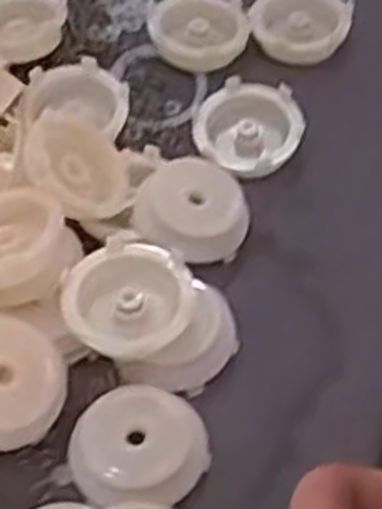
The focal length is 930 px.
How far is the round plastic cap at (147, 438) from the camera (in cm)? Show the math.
Edges: (67, 452), (210, 452)
Actual span ≈ 5.7 cm
Span in pixels = 210 − 67 = 143 px
Distance from the camera = focal length × actual span ÷ span in pixels = 930 × 5.7 ÷ 143 = 37.1 cm
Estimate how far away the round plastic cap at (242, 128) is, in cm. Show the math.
Edges: (191, 128), (305, 128)
Actual span ≈ 5.8 cm
Span in pixels = 305 − 191 = 114 px
Distance from the camera = focal length × actual span ÷ span in pixels = 930 × 5.8 ÷ 114 = 47.3 cm
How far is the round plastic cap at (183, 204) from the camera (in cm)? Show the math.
Edges: (131, 213), (250, 214)
Actual span ≈ 5.5 cm
Span in pixels = √((250 − 131)² + (214 − 213)²) = 119 px
Distance from the camera = focal length × actual span ÷ span in pixels = 930 × 5.5 ÷ 119 = 43.0 cm
